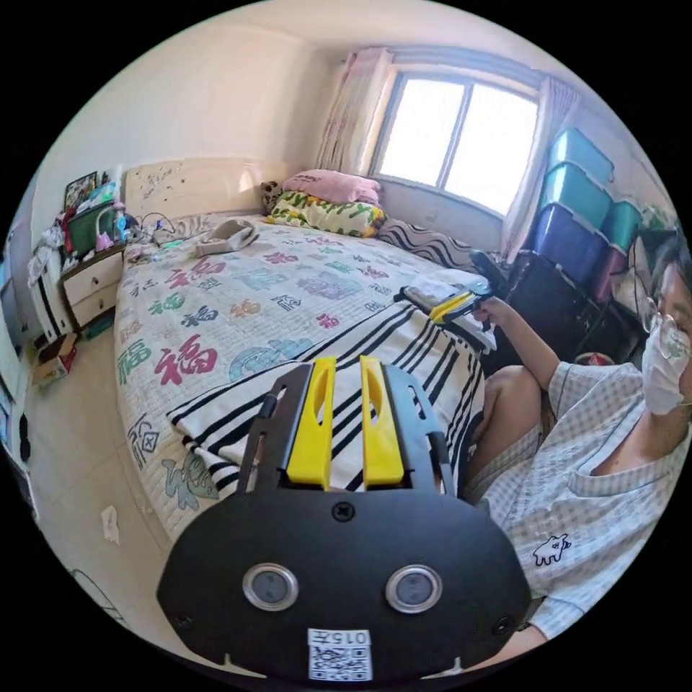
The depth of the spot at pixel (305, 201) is 1356 mm.
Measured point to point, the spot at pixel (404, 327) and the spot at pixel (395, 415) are 399 mm apart.
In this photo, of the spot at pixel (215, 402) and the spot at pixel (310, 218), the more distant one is the spot at pixel (310, 218).
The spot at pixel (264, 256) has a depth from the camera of 679 mm.
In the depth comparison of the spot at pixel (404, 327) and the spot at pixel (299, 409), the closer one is the spot at pixel (299, 409).
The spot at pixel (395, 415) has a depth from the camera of 82 mm.
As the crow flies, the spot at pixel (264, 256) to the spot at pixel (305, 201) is 1103 mm.
